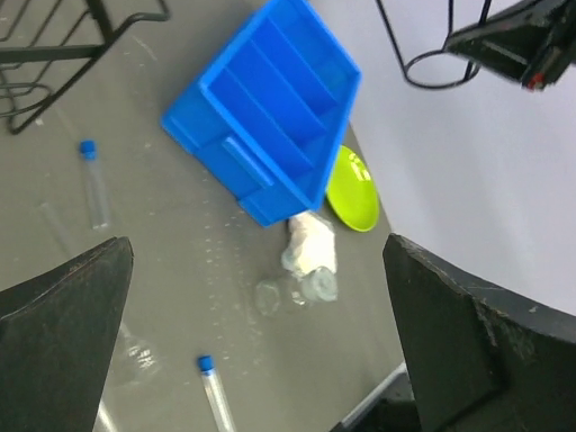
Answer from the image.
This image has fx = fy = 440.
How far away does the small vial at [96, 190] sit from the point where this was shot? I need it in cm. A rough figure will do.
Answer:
Roughly 42 cm.
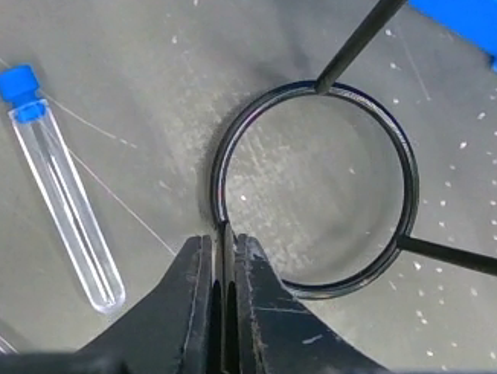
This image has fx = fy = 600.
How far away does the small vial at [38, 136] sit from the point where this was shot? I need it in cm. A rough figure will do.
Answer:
Roughly 20 cm.
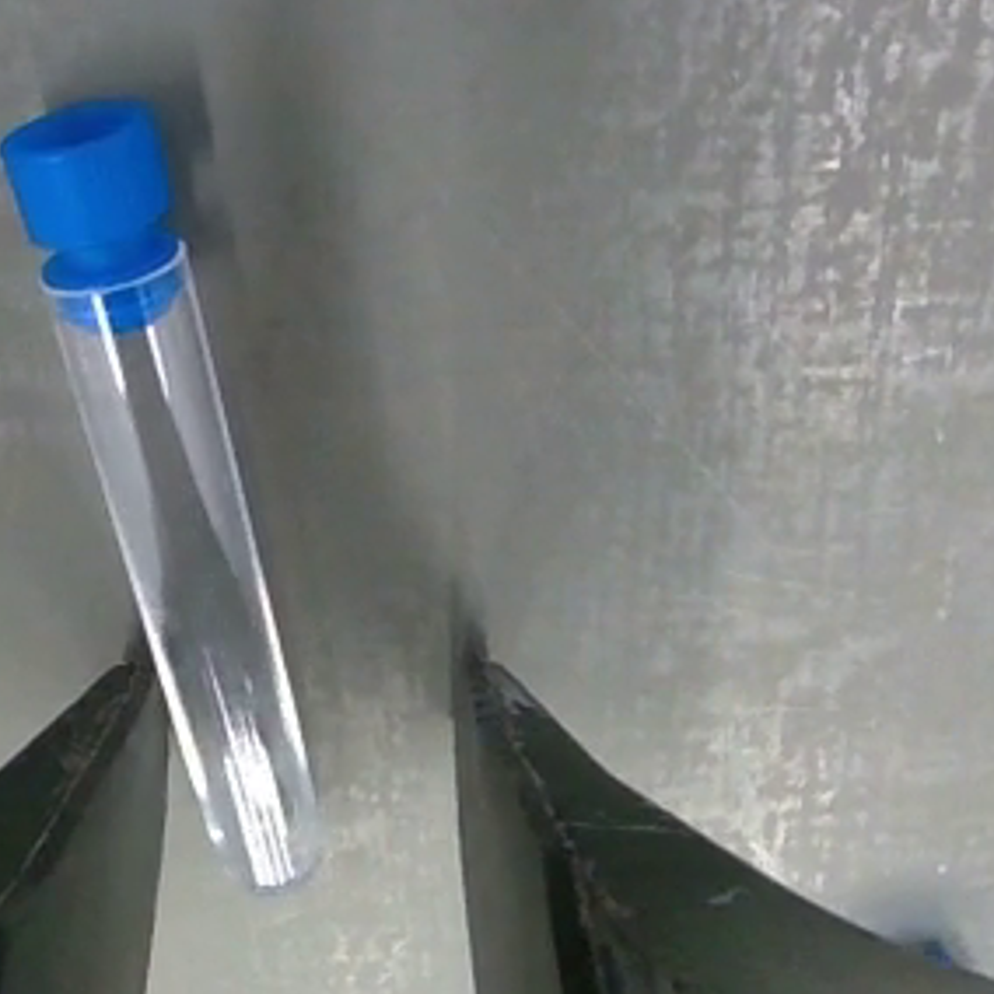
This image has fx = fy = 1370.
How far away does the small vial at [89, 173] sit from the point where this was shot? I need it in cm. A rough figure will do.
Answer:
Roughly 11 cm.
